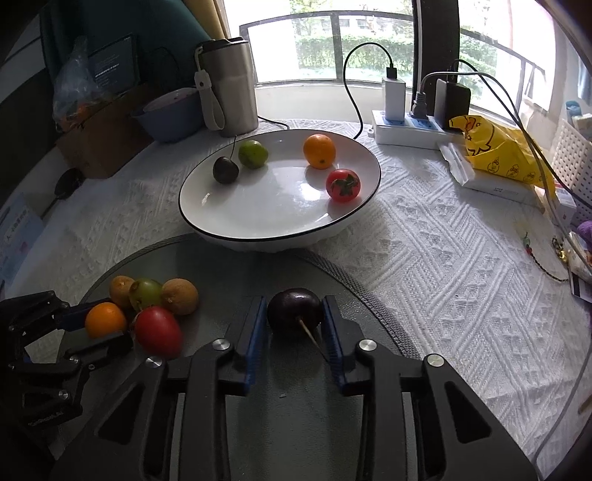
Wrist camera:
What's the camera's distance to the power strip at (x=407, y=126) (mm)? I'd estimate 236 millimeters.
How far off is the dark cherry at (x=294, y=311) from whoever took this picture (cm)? It's roughly 11.0 centimeters from the lens.
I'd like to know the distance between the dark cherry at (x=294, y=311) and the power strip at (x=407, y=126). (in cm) Around 26.3 centimeters.
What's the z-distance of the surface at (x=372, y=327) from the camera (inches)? Around 4.7 inches.
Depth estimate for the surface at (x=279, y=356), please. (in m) I'd say 0.115 meters.
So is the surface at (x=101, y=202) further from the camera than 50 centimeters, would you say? no
